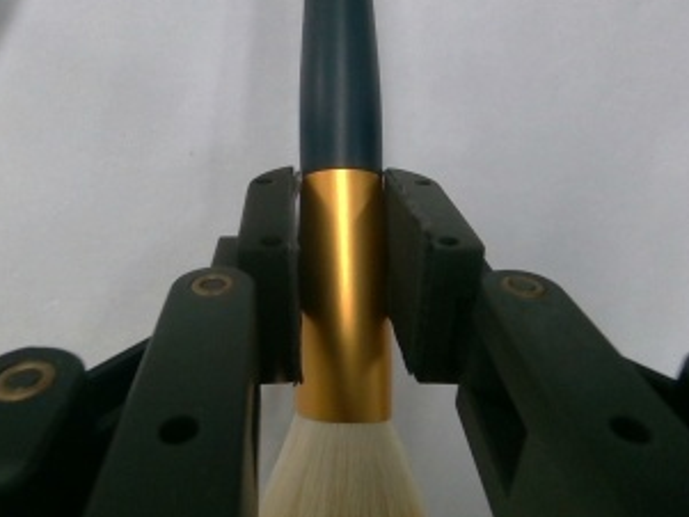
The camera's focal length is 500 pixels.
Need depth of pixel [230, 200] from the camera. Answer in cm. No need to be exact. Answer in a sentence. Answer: The camera is separated from pixel [230, 200] by 13 centimeters.
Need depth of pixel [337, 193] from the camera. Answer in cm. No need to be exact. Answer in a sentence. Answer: The camera is separated from pixel [337, 193] by 10 centimeters.
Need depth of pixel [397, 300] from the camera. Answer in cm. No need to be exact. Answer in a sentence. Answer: The camera is separated from pixel [397, 300] by 9 centimeters.
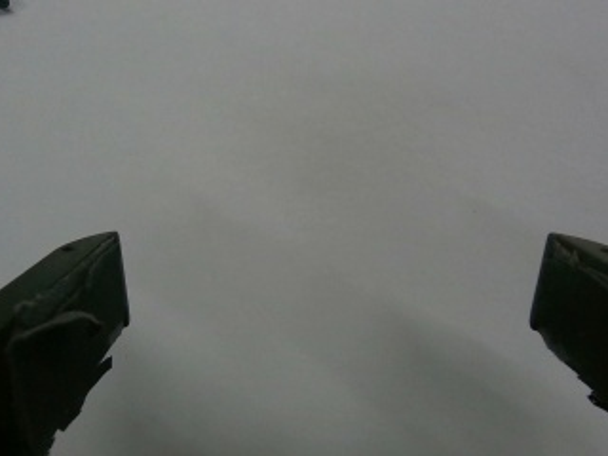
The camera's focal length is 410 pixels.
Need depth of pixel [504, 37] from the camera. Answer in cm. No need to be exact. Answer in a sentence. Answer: The camera is separated from pixel [504, 37] by 18 centimeters.
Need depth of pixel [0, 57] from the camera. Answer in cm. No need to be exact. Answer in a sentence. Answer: The camera is separated from pixel [0, 57] by 20 centimeters.
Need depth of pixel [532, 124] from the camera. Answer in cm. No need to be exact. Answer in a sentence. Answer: The camera is separated from pixel [532, 124] by 16 centimeters.
